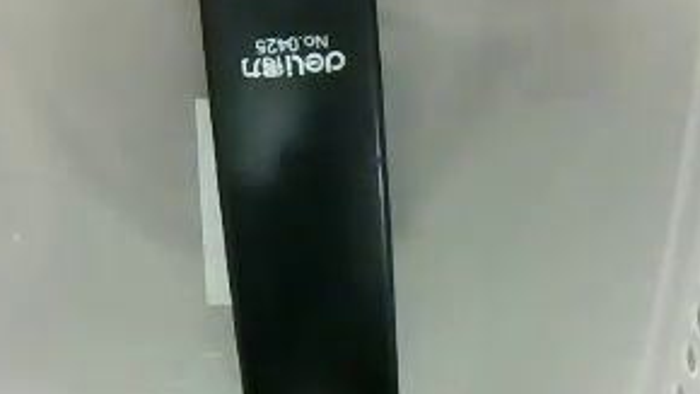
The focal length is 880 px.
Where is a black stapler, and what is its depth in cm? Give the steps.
Location: (300, 233)
Opposite edges: (225, 253), (389, 240)
Size in pixels = √((389 - 225)² + (253 - 240)²) = 165 px
Actual size ≈ 2.7 cm
Depth = focal length × actual size / size in pixels = 880 × 2.7 / 165 = 14.4 cm
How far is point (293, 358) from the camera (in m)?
0.146
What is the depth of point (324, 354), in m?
0.144
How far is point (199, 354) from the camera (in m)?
0.204
